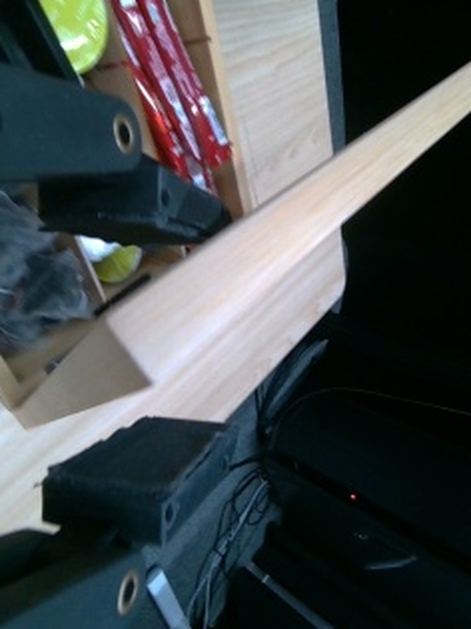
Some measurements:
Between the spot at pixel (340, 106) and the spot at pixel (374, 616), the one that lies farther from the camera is the spot at pixel (374, 616).
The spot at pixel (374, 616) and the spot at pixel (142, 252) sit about 1.98 m from each other.
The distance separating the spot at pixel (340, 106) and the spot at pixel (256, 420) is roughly 1.21 m.
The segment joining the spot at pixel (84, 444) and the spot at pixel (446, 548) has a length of 1.32 m.
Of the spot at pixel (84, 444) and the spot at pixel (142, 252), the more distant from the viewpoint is the spot at pixel (84, 444).
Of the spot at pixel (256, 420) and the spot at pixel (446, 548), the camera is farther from the spot at pixel (256, 420).
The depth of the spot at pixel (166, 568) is 1.61 m.
